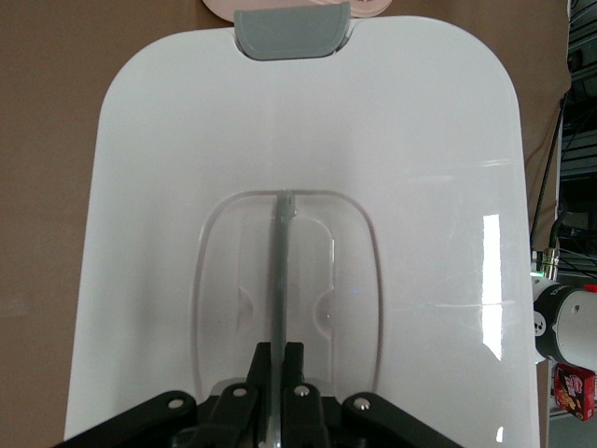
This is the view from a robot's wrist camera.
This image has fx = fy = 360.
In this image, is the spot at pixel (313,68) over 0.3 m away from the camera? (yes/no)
no
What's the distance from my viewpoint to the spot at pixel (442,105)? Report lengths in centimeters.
17.3 cm
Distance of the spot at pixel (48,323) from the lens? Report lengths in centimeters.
39.1 cm
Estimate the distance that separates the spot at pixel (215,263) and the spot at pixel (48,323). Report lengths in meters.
0.323 m
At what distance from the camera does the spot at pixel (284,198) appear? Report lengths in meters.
0.179 m
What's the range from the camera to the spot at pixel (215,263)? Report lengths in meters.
0.183 m
